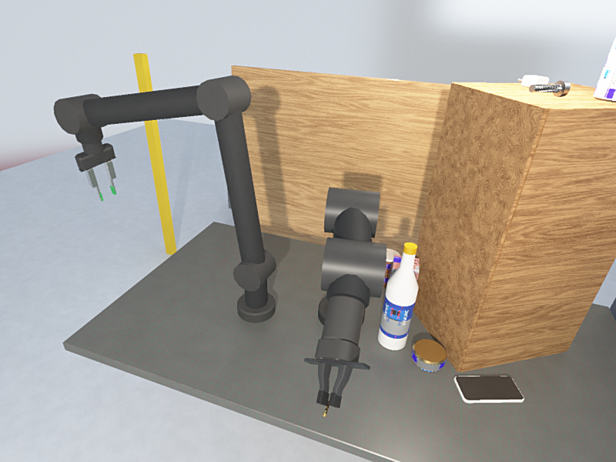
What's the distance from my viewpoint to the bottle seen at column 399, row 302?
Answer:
About 0.935 metres.
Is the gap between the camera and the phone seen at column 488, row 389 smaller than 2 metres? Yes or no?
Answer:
Yes.
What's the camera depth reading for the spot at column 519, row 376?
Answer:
About 0.951 metres.
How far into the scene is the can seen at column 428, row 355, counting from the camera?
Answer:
About 0.954 metres.
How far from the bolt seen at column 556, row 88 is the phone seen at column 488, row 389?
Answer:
About 0.674 metres.
